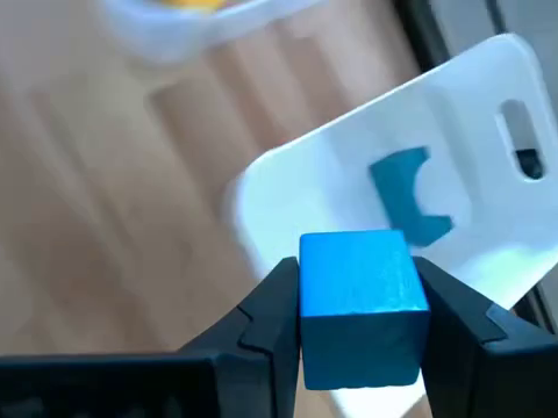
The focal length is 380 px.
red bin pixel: Red bin not visible
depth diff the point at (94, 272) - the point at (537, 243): -3.3 cm
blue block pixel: (362, 304)
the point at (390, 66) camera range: 26.6 cm
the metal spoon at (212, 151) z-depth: Metal spoon not found
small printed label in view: N
